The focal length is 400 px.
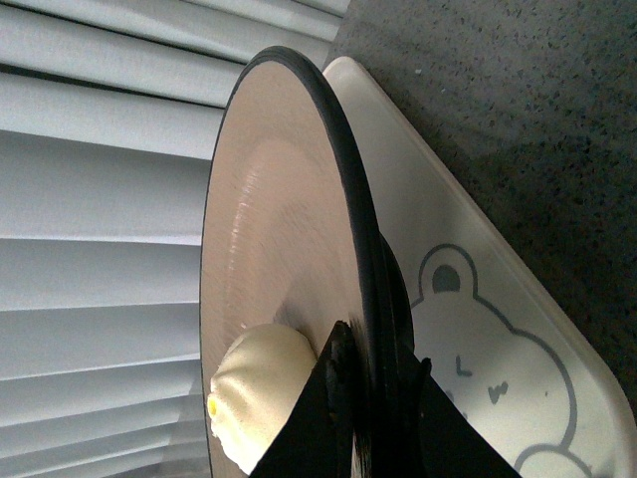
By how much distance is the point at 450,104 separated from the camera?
180 mm

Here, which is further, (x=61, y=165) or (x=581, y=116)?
(x=61, y=165)

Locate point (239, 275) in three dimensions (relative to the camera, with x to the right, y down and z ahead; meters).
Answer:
(-0.047, 0.018, 0.233)

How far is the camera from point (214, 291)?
256 millimetres

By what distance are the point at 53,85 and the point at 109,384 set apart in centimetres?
50.9

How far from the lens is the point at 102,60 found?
0.873ft

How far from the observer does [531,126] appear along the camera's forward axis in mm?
143

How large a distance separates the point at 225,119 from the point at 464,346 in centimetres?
15.3

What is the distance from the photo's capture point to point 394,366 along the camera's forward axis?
72 mm

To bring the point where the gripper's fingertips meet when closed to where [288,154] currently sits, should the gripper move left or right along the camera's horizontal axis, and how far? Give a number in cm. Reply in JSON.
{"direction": "left", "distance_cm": 2.0}

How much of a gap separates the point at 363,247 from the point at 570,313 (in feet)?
0.302

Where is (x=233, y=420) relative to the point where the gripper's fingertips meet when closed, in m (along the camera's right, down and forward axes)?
(-0.037, 0.038, 0.035)

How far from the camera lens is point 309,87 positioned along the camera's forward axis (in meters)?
0.095

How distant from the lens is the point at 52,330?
506 millimetres

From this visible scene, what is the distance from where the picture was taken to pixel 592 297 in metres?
0.121

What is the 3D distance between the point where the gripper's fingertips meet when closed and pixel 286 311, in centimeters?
8.7

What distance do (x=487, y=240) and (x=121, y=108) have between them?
0.277 metres

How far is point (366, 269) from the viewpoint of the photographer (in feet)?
0.241

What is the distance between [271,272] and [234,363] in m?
0.059

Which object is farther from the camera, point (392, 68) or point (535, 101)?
point (392, 68)

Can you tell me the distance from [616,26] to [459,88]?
0.063 m

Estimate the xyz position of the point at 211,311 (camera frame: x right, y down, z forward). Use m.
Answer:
(-0.070, 0.044, 0.260)

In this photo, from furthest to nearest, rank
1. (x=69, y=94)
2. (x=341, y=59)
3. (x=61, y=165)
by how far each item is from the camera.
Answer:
1. (x=61, y=165)
2. (x=69, y=94)
3. (x=341, y=59)

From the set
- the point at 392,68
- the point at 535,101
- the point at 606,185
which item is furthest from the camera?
the point at 392,68

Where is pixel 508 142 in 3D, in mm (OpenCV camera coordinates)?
(73, -39, 152)

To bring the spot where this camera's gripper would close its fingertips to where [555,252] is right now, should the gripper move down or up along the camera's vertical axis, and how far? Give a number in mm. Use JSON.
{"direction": "up", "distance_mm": 20}

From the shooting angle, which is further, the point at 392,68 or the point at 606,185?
the point at 392,68
